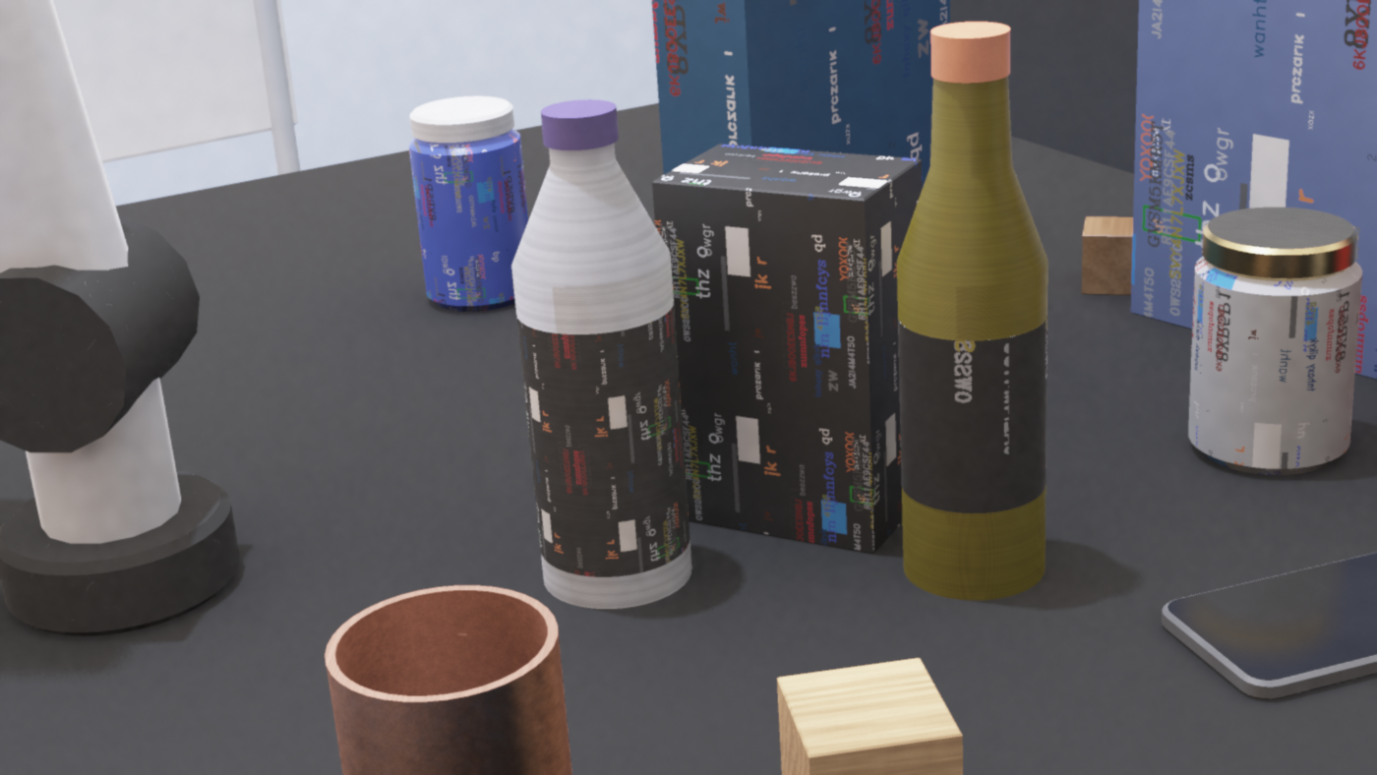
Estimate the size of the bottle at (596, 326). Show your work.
Actual size ≈ 21.2 cm
Opposite edges: (575, 100), (624, 607)
Size in pixels = √((624 − 575)² + (607 − 100)²) = 509 px
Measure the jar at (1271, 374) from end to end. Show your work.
Actual size ≈ 12.4 cm
Opposite edges: (1266, 474), (1282, 207)
Size in pixels = √((1282 − 1266)² + (474 − 207)²) = 267 px
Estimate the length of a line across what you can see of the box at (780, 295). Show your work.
Actual size ≈ 17.1 cm
Opposite edges: (767, 534), (788, 149)
Size in pixels = √((788 − 767)² + (534 − 149)²) = 386 px
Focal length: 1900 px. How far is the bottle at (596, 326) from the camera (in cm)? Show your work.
Distance from the camera = focal length × actual size ÷ size in pixels = 1900 × 21.2 ÷ 509 = 79.1 cm
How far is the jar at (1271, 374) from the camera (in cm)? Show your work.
Distance from the camera = focal length × actual size ÷ size in pixels = 1900 × 12.4 ÷ 267 = 88.2 cm
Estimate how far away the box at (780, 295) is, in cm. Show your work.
Distance from the camera = focal length × actual size ÷ size in pixels = 1900 × 17.1 ÷ 386 = 84.2 cm
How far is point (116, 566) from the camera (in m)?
0.795
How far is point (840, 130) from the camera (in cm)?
97.4
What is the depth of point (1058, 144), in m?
1.673
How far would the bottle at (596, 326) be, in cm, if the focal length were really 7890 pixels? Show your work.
Distance from the camera = focal length × actual size ÷ size in pixels = 7890 × 21.2 ÷ 509 = 328.6 cm
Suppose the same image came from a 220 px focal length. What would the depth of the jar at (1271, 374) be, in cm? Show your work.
Distance from the camera = focal length × actual size ÷ size in pixels = 220 × 12.4 ÷ 267 = 10.2 cm
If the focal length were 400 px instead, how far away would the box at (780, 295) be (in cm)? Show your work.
Distance from the camera = focal length × actual size ÷ size in pixels = 400 × 17.1 ÷ 386 = 17.7 cm
